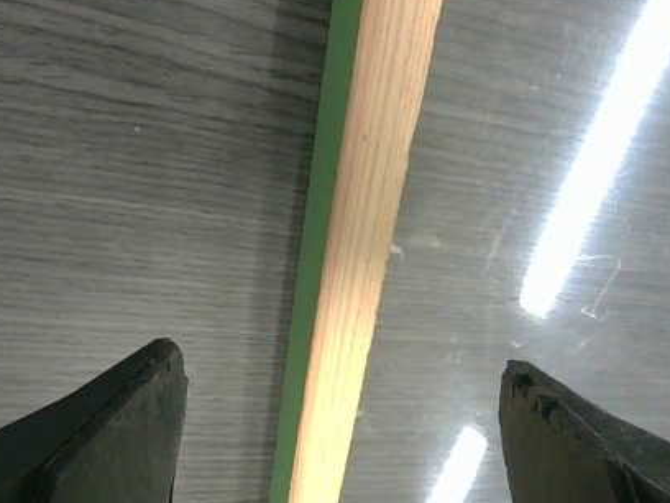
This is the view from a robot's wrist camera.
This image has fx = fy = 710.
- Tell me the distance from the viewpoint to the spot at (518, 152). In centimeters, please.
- about 17.8 cm
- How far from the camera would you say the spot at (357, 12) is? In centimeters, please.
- about 14.2 cm
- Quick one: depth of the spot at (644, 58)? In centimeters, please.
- about 17.3 cm
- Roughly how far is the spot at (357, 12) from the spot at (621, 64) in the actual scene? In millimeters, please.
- about 72 mm
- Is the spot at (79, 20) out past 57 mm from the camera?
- yes
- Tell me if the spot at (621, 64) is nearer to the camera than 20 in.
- yes
